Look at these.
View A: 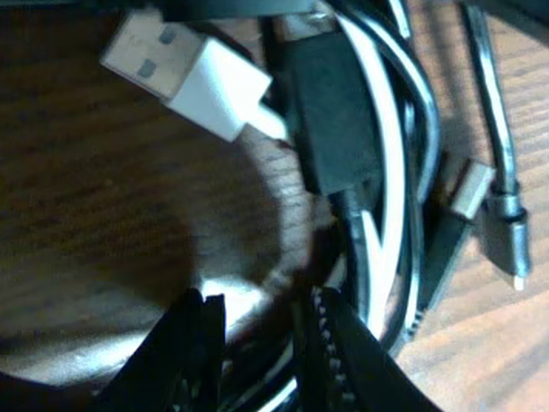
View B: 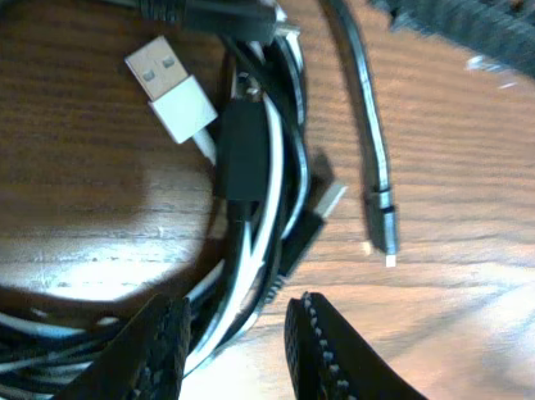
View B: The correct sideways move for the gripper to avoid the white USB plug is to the right.
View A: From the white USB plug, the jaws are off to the right as seen in the photo.
